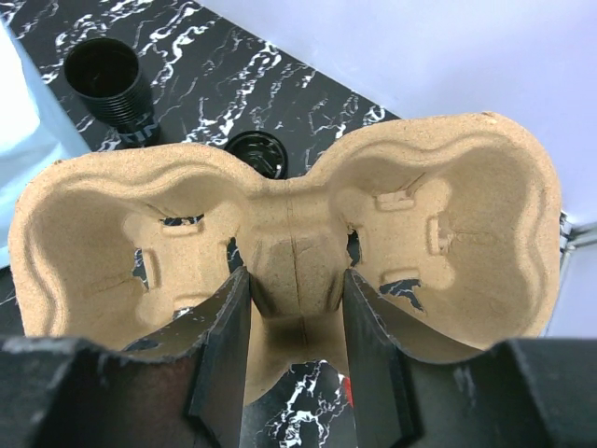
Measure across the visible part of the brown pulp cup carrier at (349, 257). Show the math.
Physical size: about 20.7 cm
Edge pixels: (17, 293), (557, 236)
Size in the image = sqrt((557 - 17)^2 + (293 - 236)^2) = 543 px
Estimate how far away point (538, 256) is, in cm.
14.4
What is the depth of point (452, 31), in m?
0.45
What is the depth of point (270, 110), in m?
0.61
